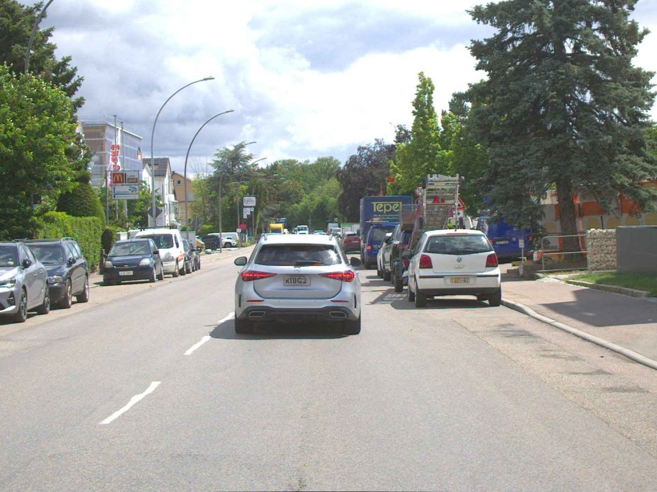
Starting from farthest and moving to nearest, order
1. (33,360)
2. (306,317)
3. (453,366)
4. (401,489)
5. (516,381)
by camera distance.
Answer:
(306,317)
(33,360)
(453,366)
(516,381)
(401,489)

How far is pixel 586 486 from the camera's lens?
8469 millimetres

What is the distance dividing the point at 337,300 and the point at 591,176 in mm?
22646

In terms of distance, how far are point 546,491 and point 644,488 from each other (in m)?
0.60

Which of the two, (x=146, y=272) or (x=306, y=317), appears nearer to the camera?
(x=306, y=317)

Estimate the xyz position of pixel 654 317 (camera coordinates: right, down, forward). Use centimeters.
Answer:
(512, 113, 2216)

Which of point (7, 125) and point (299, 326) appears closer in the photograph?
point (299, 326)

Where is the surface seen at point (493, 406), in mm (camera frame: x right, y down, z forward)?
(1452, 1402, 12386)

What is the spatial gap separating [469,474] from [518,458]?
619mm

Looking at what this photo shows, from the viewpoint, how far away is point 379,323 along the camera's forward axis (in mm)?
23143

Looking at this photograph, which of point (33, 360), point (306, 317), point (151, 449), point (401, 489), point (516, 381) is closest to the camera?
point (401, 489)

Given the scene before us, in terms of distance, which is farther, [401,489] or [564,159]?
[564,159]

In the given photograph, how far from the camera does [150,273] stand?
4485 cm

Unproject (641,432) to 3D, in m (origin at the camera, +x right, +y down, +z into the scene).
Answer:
(2.37, 1.41, 10.67)

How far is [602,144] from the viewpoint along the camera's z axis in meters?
39.8

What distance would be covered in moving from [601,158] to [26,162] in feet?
55.7

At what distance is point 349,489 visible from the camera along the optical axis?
8.47 m

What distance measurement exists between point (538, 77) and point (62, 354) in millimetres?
26531

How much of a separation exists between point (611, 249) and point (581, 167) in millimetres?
4475

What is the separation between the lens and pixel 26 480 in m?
8.76

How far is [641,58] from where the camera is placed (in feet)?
139

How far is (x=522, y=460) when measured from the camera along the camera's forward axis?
9495 millimetres

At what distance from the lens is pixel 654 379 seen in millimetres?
14490
